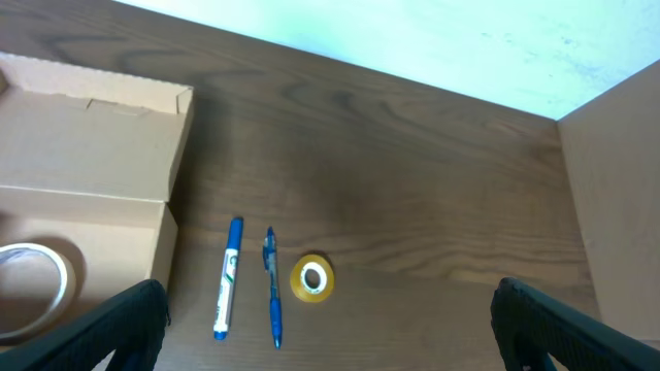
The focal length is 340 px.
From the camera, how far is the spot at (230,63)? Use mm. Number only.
526
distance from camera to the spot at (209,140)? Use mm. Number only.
469
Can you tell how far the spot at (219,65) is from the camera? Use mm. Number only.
519
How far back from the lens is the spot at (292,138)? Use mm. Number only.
505
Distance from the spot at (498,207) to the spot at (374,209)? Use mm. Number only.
227
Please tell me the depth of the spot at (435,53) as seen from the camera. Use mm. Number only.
557
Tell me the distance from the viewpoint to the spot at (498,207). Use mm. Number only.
561
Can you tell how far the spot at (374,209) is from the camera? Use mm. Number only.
497
